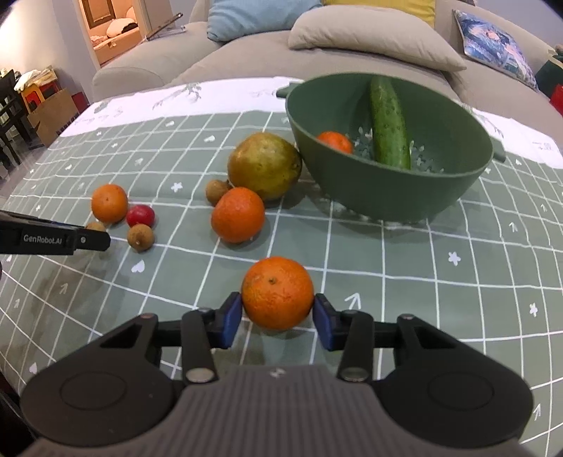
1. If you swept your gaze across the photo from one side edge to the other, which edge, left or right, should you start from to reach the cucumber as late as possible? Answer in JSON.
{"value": "left"}
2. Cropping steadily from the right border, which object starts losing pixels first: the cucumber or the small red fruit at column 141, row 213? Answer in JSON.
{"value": "the cucumber"}
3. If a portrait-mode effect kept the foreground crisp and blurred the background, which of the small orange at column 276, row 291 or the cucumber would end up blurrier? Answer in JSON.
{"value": "the cucumber"}
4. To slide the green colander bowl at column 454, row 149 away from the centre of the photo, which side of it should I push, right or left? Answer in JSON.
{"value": "left"}
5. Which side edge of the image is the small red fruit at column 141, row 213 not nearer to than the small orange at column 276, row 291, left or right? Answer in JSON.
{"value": "right"}
